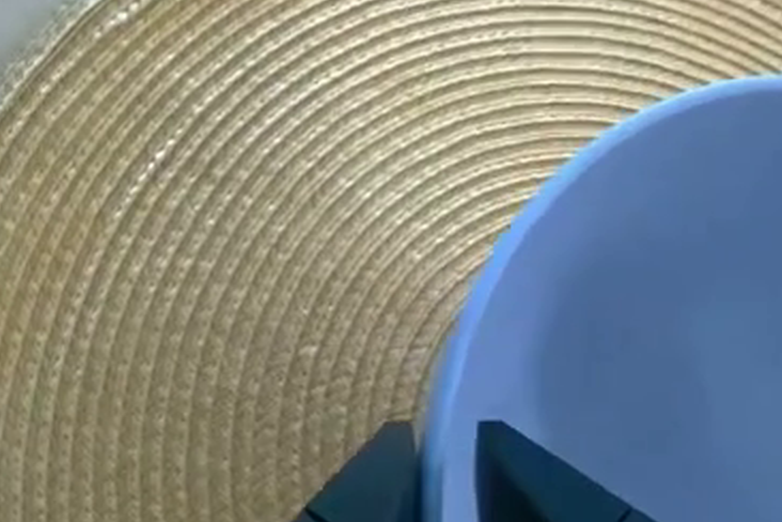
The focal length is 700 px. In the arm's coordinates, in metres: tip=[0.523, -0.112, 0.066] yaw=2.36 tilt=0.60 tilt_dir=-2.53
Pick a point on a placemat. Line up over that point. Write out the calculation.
Placemat: at (118, 309)
Spot straight below the gripper: (403, 464)
Offset right in the picture ≈ -0.067 m
Offset up in the picture ≈ 0.035 m
Picture right, in the arm's axes = (cos(yaw), sin(yaw)) = (cos(2.36), sin(2.36)) = (-0.710, 0.704)
Picture up, in the arm's axes = (-sin(yaw), cos(yaw)) = (-0.704, -0.710)
Move = offset right * picture right + offset up * picture up = -0.067 * (-0.710, 0.704) + 0.035 * (-0.704, -0.710) = (0.023, -0.072) m
Goal = tip + move = (0.523, -0.112) + (0.023, -0.072) = (0.546, -0.184) m
Distance to move = sqrt(0.023^2 + (-0.072)^2) = 0.076 m
Lined up to begin with (within 0.02 m)? 0.076 >= 0.02, so no
